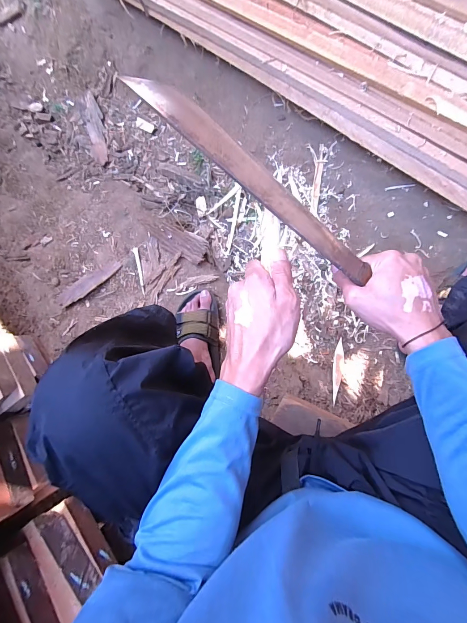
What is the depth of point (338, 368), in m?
0.777
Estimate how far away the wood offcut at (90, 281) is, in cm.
85.5
